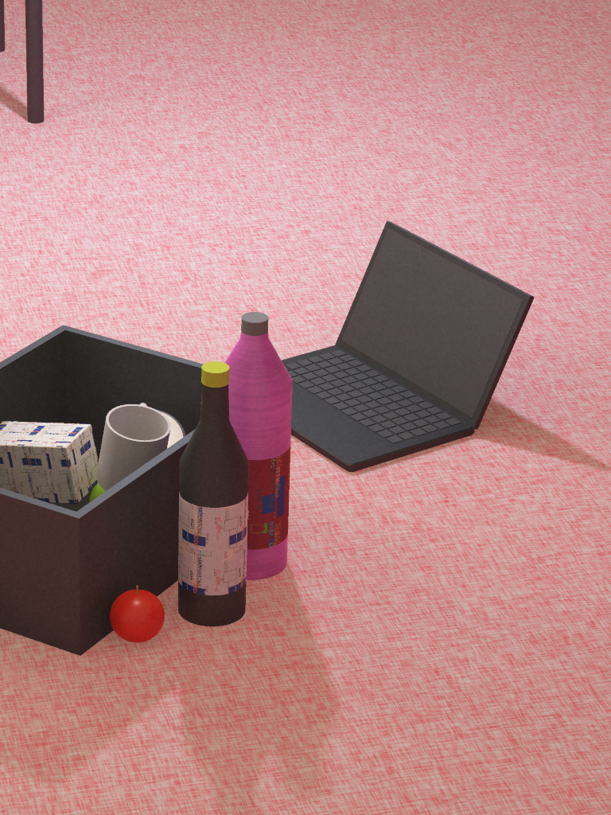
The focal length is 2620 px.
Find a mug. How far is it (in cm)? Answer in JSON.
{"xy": [130, 442], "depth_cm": 296.9}
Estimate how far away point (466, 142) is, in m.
4.338
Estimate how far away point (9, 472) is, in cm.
306.0
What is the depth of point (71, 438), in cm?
303.6
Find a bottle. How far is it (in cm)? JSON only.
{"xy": [262, 442], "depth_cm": 293.5}
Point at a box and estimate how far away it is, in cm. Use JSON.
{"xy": [48, 460], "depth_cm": 303.1}
